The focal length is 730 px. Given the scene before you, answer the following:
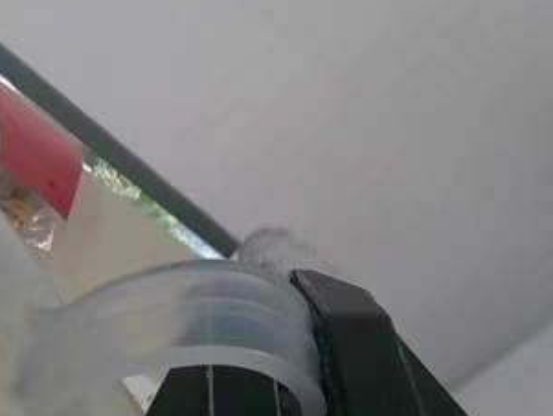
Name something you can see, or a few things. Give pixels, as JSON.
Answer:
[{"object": "clear plastic lid", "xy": [206, 326]}]

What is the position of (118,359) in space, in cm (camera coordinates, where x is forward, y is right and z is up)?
(7.5, -1.7, -1.6)

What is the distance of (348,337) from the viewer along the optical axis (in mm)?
76

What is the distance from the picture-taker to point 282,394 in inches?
2.71

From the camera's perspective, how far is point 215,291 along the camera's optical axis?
0.08 metres

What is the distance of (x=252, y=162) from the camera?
0.79 metres

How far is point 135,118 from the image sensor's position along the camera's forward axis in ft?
2.53

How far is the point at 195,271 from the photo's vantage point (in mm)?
84

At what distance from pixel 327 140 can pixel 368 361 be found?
71.8cm

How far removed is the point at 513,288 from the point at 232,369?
2.745ft

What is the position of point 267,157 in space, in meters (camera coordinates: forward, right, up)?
(0.788, -0.011, 0.053)

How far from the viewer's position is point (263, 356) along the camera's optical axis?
0.233 ft

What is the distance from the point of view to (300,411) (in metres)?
0.07
